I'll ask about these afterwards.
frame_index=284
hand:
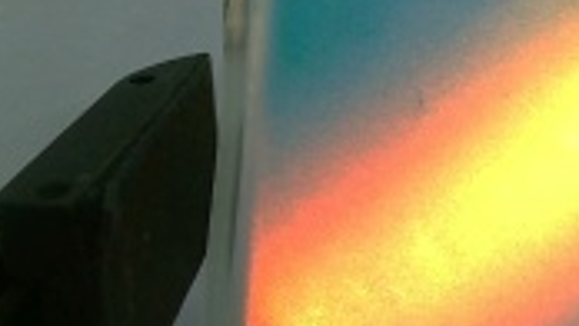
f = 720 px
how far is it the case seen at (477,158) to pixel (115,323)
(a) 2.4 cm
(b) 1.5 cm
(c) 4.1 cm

(c)

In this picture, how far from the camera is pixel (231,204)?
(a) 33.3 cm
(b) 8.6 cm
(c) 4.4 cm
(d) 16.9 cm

(b)

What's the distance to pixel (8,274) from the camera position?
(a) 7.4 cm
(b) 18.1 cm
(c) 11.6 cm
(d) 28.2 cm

(a)

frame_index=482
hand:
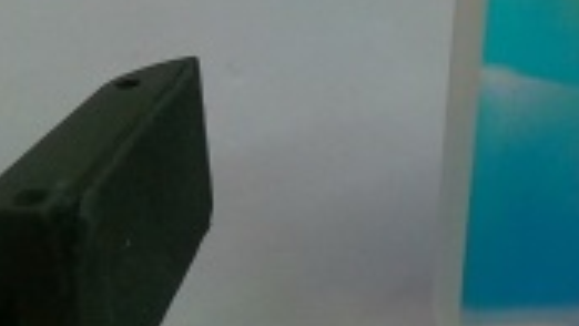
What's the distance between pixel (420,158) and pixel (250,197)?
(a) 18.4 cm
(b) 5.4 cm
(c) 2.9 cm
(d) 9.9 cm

(b)

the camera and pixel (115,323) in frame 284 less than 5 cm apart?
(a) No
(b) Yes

(a)

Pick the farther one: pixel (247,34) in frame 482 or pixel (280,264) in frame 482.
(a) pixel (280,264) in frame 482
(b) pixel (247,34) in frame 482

(b)

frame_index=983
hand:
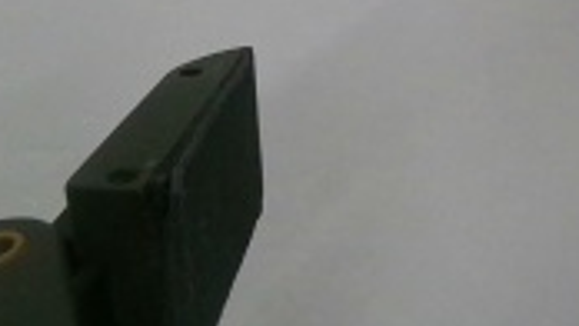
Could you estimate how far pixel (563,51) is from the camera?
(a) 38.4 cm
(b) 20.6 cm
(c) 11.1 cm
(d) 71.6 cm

(b)

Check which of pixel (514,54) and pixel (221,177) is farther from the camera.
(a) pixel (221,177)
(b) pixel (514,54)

(b)

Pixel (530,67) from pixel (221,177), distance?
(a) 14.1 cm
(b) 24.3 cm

(a)

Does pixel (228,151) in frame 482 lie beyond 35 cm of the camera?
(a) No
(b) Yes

(a)

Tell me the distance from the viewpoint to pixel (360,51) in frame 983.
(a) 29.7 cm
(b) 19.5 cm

(b)

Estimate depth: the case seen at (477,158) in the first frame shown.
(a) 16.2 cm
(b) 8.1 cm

(b)

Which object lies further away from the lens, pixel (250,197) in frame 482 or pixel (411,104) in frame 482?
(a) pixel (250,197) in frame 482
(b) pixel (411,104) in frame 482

(b)

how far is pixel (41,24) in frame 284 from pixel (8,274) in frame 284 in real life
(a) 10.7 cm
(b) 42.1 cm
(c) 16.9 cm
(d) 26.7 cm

(a)

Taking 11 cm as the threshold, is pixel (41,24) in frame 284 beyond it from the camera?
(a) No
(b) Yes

(b)

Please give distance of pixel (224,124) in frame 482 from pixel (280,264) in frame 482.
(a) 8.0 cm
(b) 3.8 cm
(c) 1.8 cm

(b)

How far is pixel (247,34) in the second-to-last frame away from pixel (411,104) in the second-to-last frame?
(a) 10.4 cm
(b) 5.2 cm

(b)

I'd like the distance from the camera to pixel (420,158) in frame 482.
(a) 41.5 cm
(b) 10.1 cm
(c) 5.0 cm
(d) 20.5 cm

(d)

